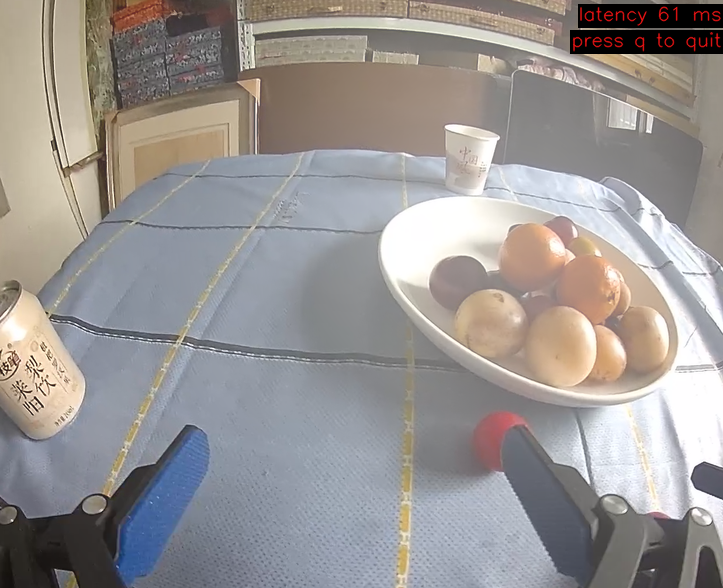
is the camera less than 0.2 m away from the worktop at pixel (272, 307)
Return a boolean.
false

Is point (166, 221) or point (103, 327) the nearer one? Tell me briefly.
Should be point (103, 327).

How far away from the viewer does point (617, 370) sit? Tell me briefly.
Maybe 0.183 m.

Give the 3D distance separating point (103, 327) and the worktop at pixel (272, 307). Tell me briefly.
I get 0.146 m.

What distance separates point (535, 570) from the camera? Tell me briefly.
Roughly 0.117 m from the viewpoint.

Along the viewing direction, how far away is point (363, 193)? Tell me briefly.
That's 0.441 m.

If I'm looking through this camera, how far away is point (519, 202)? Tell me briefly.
Roughly 0.456 m from the viewpoint.

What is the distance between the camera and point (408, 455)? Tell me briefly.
0.171 m or so.

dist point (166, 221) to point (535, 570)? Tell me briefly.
The distance is about 0.459 m.

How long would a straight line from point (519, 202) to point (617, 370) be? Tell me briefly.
The distance is about 0.329 m.

